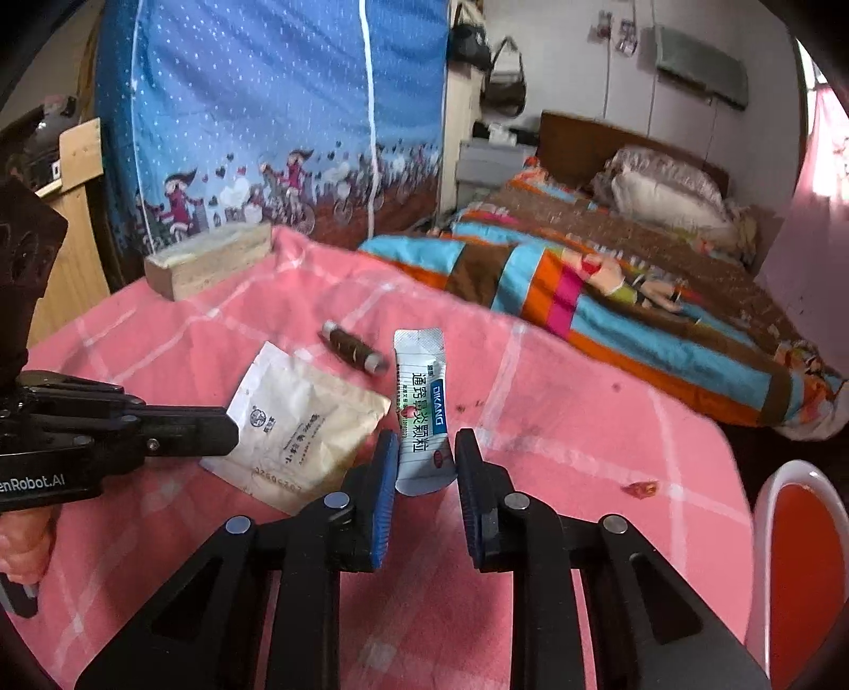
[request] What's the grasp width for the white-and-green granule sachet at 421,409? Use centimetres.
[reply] It's about 1.9 cm across.
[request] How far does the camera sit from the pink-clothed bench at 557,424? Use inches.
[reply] I'd estimate 5.8 in.
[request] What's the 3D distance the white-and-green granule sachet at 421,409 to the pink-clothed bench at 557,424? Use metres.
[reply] It comes to 0.070 m.
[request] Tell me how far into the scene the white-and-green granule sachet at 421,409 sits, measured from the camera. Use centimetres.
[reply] 12.6 cm, roughly.
